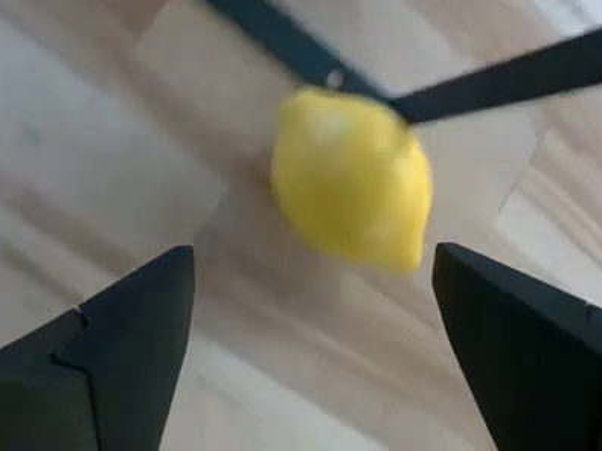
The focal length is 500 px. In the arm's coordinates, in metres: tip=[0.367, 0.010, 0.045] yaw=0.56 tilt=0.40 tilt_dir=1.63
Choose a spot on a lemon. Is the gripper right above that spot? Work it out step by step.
Lemon: pixel (351, 177)
Going straight down, the gripper lands at: (276, 231)
Gap right in the image: about 0.013 m
Gap up in the image: about 0.018 m
Image right, in the arm's axes = (cos(yaw), sin(yaw)) = (cos(0.56), sin(0.56)) = (0.847, 0.531)
Image up, in the arm's axes = (-sin(yaw), cos(yaw)) = (-0.531, 0.847)
Move = gap right * image right + gap up * image up = 0.013 * (0.847, 0.531) + 0.018 * (-0.531, 0.847) = (0.001, 0.022) m
Goal = tip + move = (0.367, 0.010) + (0.001, 0.022) = (0.368, 0.032) m
Length of the move = sqrt(0.001^2 + 0.022^2) = 0.022 m
Lined up (within 0.02 m)? 0.022 >= 0.02, so no
